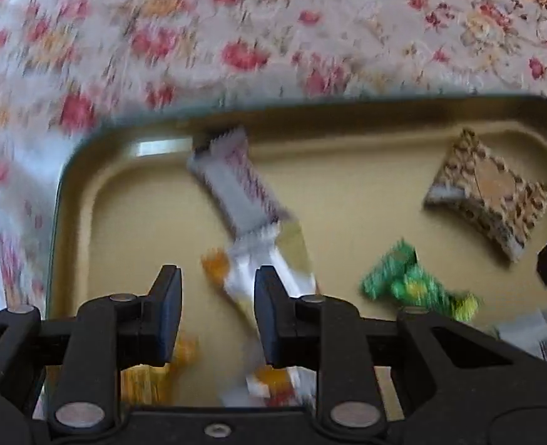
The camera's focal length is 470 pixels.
Verify: the spot at pixel (167, 32) has smaller depth from the camera than the spot at pixel (432, 324). Answer: Nope
Say whether the spot at pixel (402, 306) is located less than 10cm from the camera that shot this. Answer: Nope
So how far away from us is the spot at pixel (184, 316) in this picture? Report lengths in cm. No need to be exact. Answer: Around 23cm
Depth of the spot at pixel (265, 182) from the viewer? Report lengths in cm. No need to be exact. Answer: Around 26cm
Is the spot at pixel (455, 183) out past 50cm from the camera? Answer: Nope
how far away is the spot at pixel (171, 125) from the camera in this shot
Report lengths in cm. No need to be exact. Answer: Around 25cm
I want to know how far the spot at pixel (265, 182) is from the spot at pixel (432, 324). Report lengths in cm. No need to be exact. Answer: Around 17cm
